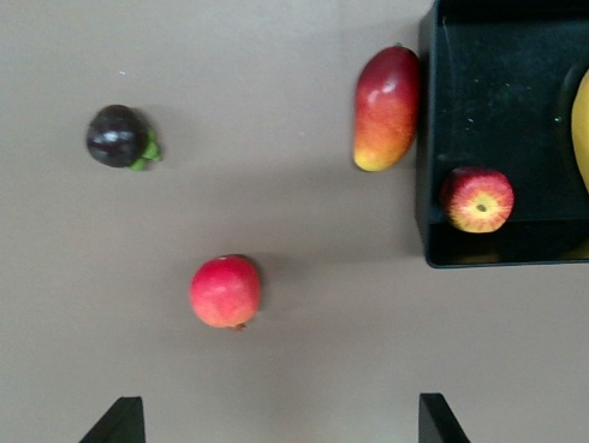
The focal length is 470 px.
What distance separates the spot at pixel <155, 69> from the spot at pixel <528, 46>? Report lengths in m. 0.382 metres
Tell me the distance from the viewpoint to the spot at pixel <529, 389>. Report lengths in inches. 23.2 inches
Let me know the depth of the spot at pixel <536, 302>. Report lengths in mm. 551 millimetres
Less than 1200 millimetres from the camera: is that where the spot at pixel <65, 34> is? Yes
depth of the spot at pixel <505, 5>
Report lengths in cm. 41.5 centimetres
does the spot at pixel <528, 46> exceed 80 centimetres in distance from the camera No
